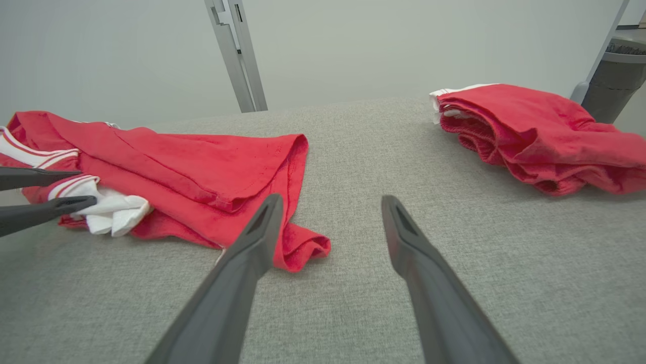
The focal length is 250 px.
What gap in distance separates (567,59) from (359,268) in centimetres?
90.3

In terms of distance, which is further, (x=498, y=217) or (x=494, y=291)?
(x=498, y=217)

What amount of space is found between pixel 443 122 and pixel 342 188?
0.14m

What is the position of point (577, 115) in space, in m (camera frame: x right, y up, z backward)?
(0.269, 0.069, -0.248)

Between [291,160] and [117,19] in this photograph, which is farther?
[117,19]

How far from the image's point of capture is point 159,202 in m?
0.20

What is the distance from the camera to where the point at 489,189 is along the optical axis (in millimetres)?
212

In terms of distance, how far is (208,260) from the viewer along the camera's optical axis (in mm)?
182

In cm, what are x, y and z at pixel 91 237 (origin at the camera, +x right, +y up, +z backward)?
(-19.8, -4.9, -20.8)

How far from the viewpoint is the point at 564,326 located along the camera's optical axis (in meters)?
0.13

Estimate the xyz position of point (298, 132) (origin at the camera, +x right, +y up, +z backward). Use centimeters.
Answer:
(-2.9, 6.2, -31.6)

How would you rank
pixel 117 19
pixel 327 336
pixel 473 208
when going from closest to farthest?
pixel 327 336, pixel 473 208, pixel 117 19

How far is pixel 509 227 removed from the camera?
0.600ft

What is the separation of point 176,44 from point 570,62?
104.8 centimetres

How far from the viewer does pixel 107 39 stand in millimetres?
577

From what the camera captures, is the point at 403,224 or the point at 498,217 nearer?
the point at 403,224

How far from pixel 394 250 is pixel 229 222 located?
0.14 meters

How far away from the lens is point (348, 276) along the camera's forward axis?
165mm

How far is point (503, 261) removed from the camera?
164 millimetres

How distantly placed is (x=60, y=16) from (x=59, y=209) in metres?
0.66

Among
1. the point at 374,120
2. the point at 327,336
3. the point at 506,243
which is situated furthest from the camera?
the point at 374,120

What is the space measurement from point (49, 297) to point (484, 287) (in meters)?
0.30

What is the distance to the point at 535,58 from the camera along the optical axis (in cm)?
64.7
